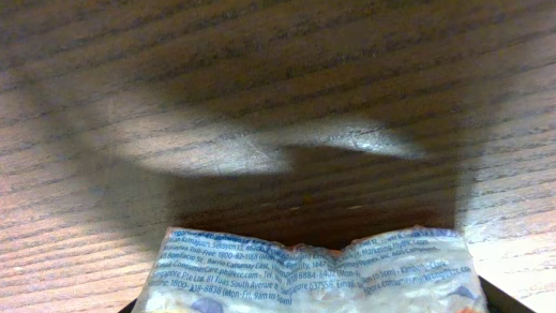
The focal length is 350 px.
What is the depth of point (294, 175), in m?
0.071
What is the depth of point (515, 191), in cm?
7.5
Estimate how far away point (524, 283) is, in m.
0.101
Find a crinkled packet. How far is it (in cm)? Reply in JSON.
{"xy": [248, 299], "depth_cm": 7.1}
